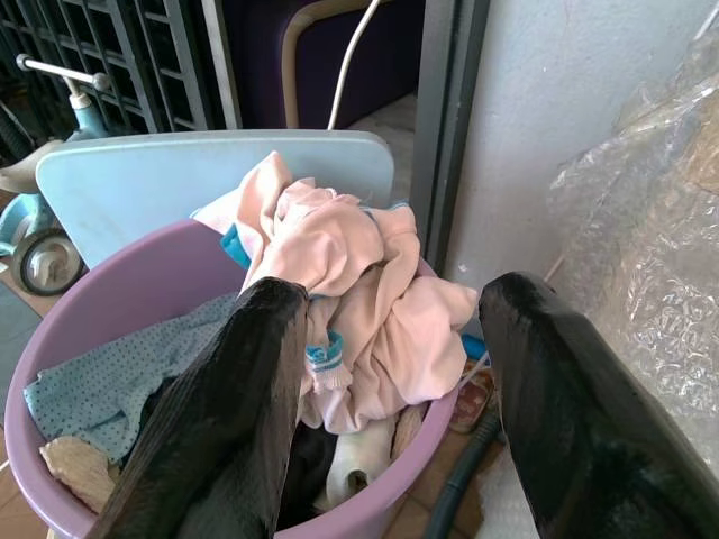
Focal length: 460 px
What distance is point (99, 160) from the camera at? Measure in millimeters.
454 millimeters
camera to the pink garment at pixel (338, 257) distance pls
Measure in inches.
12.9 inches
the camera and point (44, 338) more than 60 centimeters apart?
no
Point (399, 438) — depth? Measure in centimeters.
30.1 centimeters
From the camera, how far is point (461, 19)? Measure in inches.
26.0 inches
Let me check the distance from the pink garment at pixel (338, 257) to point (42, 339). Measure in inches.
9.1 inches
